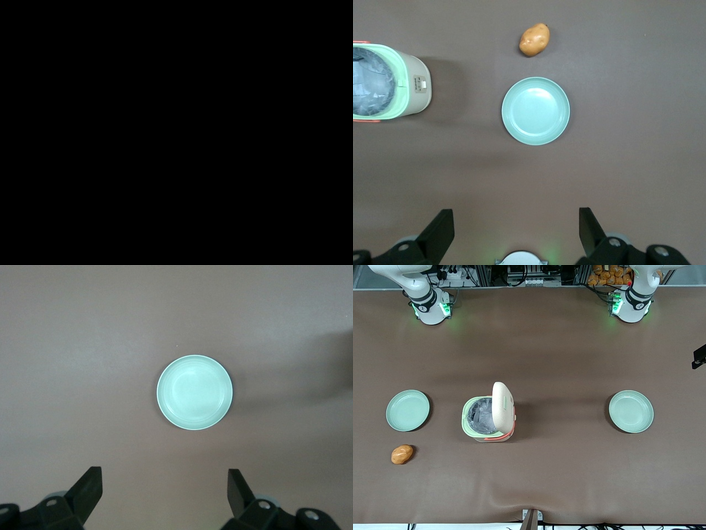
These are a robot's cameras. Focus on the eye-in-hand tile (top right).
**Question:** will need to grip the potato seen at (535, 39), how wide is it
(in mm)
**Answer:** ~93 mm.

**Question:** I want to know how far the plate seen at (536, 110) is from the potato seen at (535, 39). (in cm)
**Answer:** ~19.5 cm.

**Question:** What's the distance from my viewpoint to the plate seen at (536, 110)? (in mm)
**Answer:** ~633 mm.

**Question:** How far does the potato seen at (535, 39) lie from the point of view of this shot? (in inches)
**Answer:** ~21.9 in.

